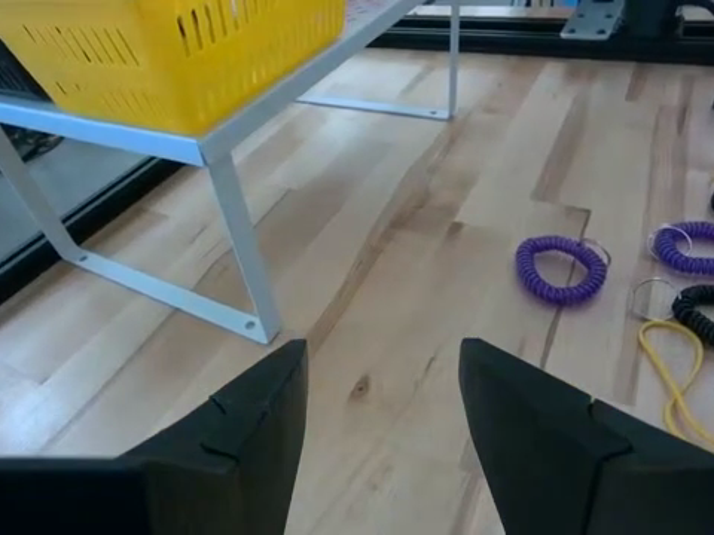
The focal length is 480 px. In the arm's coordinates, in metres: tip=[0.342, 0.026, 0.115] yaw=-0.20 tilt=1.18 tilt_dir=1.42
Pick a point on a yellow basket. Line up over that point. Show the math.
Yellow basket: pixel (152, 64)
Spot straight below the gripper: below the picture
Offset right in the picture ≈ -0.079 m
Offset up in the picture ≈ 0.117 m
Picture right, in the arm's axes = (cos(yaw), sin(yaw)) = (cos(-0.20), sin(-0.20)) = (0.980, -0.199)
Picture up, in the arm's axes = (-sin(yaw), cos(yaw)) = (0.199, 0.980)
Move = offset right · picture right + offset up · picture up = -0.079 · (0.980, -0.199) + 0.117 · (0.199, 0.980) = (-0.054, 0.130) m
Target = tip + move = (0.342, 0.026) + (-0.054, 0.130) = (0.288, 0.156) m
Length of the move = √((-0.054)² + 0.130²) = 0.141 m
Lined up already (within 0.02 m)? 0.141 ≥ 0.02, so no
